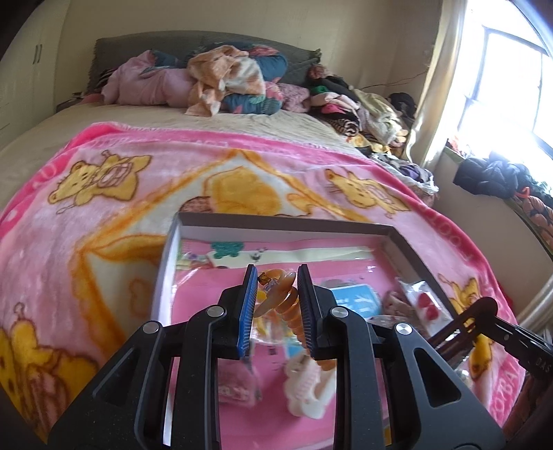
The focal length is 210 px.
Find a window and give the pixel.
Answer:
[511,82]

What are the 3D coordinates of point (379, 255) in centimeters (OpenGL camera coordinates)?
(15.4, -5.3, -28.8)

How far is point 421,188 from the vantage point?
43.61 inches

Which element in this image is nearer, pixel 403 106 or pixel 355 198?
pixel 355 198

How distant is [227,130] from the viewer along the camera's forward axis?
26.48 inches

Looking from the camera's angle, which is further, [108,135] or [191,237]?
[108,135]

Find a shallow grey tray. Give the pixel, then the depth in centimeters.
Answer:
[283, 225], 24.9 centimeters

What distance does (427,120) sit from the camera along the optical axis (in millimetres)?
1295

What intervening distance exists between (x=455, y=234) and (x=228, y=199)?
1.710 ft

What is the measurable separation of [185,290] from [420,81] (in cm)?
229.9

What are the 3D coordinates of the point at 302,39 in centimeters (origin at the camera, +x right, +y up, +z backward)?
(26.7, 179.3, -153.7)

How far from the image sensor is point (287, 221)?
0.813ft

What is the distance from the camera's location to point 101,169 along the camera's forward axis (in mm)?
297

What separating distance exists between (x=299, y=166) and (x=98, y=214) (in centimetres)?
42.3

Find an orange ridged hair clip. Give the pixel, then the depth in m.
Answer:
(286, 306), 0.113 m

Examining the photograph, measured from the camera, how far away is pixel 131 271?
0.173 metres

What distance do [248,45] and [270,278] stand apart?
1442mm

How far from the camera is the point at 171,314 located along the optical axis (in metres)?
0.153

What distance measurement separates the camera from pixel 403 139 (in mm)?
1446

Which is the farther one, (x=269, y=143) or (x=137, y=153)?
(x=269, y=143)
